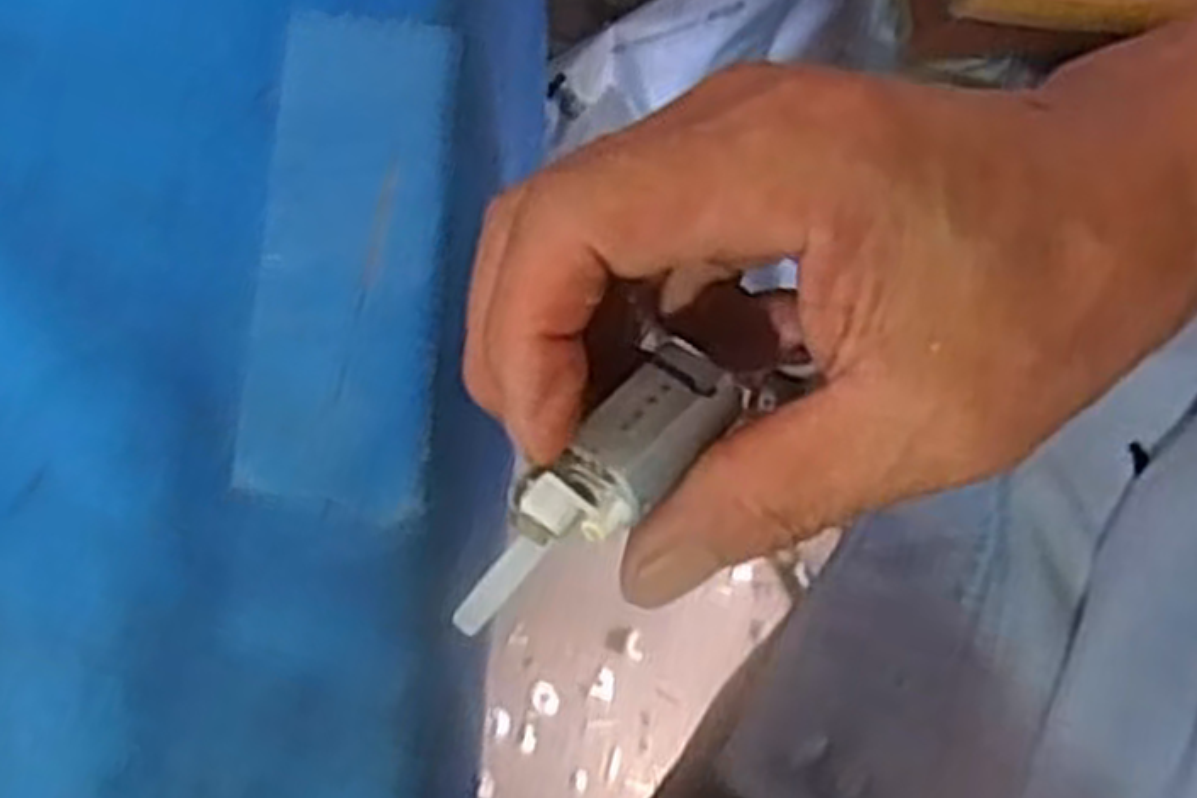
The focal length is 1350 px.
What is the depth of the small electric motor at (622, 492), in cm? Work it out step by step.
Edge pixels: (464, 636), (801, 363)
True span ≈ 7.8 cm
Span in pixels = sqrt((801 - 464)^2 + (636 - 363)^2) = 434 px
Distance from the camera = focal length * true span / span in pixels = 1350 * 7.8 / 434 = 24.3 cm
